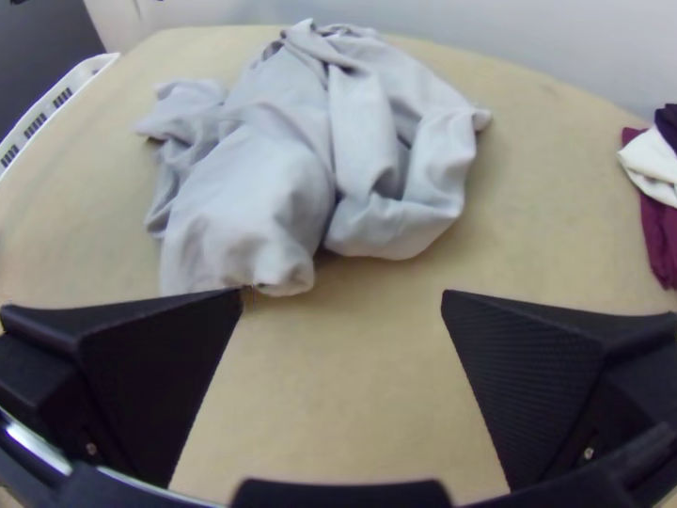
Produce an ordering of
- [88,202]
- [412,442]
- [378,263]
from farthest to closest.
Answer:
1. [88,202]
2. [378,263]
3. [412,442]

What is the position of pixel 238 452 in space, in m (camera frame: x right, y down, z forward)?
(-0.066, 0.133, 0.178)

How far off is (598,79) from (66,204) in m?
0.85

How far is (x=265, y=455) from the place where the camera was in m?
0.18

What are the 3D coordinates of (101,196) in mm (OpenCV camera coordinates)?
(-289, -60, 310)

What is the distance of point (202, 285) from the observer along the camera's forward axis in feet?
0.68

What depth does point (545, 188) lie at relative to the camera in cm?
24.5

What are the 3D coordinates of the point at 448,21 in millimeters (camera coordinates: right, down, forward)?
(194, -403, 435)

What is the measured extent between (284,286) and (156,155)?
10.20 inches

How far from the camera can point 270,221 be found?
18.3cm

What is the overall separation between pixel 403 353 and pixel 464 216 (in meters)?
0.12

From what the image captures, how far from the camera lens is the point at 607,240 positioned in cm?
21.2

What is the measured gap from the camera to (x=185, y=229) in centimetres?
19.7

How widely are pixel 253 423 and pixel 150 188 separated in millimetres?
258

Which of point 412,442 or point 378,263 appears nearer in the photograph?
point 412,442

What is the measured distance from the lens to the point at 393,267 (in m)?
0.23

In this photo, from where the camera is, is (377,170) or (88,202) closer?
(377,170)

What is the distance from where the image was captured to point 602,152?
25.6 cm

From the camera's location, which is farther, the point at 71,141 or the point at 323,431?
the point at 71,141

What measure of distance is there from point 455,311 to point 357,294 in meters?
0.13

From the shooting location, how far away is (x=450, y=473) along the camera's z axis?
0.16 meters

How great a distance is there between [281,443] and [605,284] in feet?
0.88

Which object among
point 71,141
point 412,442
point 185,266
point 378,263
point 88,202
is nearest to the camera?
point 412,442
